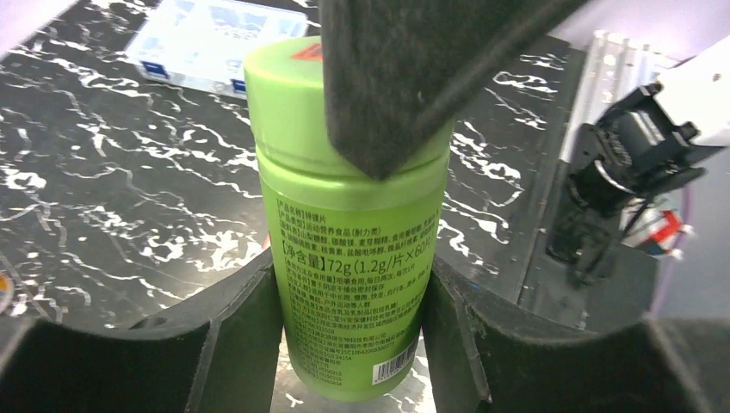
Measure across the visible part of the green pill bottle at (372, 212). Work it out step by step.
Physical size ≈ 4.6 cm
Endpoints: (269, 229), (442, 201)
Size in pixels = √((442 − 269)² + (229 − 201)²) = 175 px
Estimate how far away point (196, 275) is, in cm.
38.2
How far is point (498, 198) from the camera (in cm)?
43.5
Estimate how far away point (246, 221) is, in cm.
41.1
